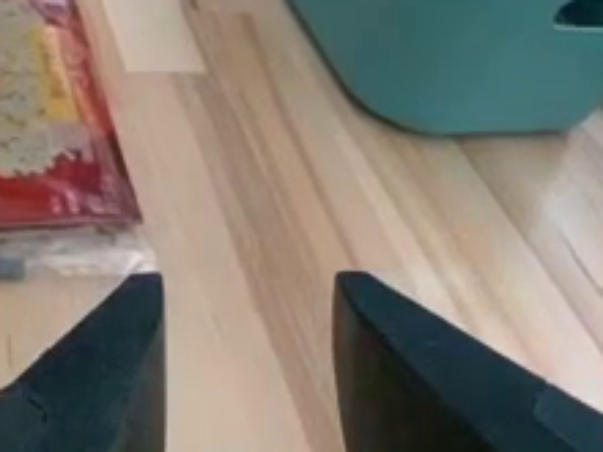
Looking at this photo, what's the depth of pixel [291, 450]?
(A) 30 centimeters (B) 74 centimeters (C) 48 centimeters (D) 19 centimeters
A
Let me know the depth of pixel [12, 417].
(A) 2 centimeters (B) 7 centimeters (C) 1 centimeter (D) 3 centimeters
B
Which sits closer to the camera, pixel [31, 121] or pixel [78, 450], in this frame?
(A) pixel [31, 121] (B) pixel [78, 450]
B
Let me know the depth of pixel [160, 212].
(A) 21 centimeters (B) 35 centimeters (C) 105 centimeters (D) 61 centimeters
B
Q: distance between pixel [31, 121] and pixel [12, 417]?
(A) 134 centimeters (B) 288 centimeters (C) 62 centimeters (D) 29 centimeters
D
